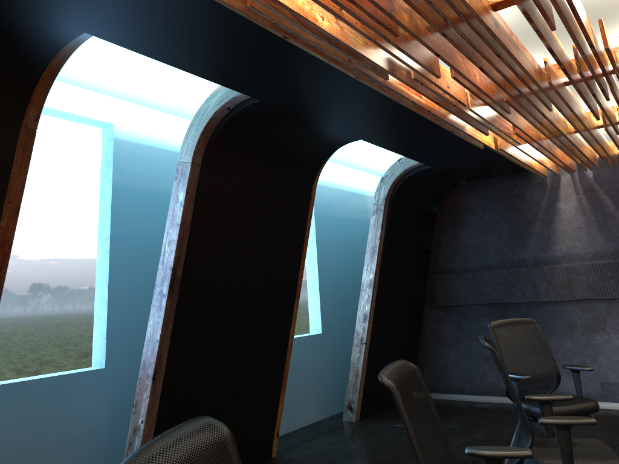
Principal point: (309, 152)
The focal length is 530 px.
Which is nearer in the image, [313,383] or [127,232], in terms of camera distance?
[127,232]

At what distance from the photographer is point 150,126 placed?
18.2 ft

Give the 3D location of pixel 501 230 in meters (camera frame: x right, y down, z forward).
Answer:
(2.75, 1.12, 7.59)

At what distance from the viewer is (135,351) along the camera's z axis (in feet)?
16.0

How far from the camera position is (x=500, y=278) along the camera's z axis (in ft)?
24.5

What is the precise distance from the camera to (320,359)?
7.08 meters

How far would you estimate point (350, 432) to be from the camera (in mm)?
6093

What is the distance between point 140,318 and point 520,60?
398cm

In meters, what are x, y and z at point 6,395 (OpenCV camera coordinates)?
(-2.25, 1.80, 3.94)

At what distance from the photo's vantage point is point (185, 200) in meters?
4.28

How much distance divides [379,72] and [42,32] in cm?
200

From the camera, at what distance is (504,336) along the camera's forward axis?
482 cm

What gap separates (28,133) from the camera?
327cm

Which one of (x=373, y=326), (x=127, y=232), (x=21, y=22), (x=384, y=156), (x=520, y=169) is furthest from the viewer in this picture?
(x=384, y=156)

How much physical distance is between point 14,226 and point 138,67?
187cm

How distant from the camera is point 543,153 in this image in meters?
5.90

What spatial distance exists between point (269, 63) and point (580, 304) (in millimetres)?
5651

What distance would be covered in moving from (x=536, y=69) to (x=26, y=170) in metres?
3.51

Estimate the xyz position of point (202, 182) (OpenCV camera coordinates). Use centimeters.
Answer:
(-88, 25, 438)

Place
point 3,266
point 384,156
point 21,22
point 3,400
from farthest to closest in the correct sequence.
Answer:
point 384,156
point 3,400
point 3,266
point 21,22

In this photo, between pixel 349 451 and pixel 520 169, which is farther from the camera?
pixel 520 169

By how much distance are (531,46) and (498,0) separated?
1.92 metres

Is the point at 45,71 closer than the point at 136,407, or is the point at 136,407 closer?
the point at 45,71
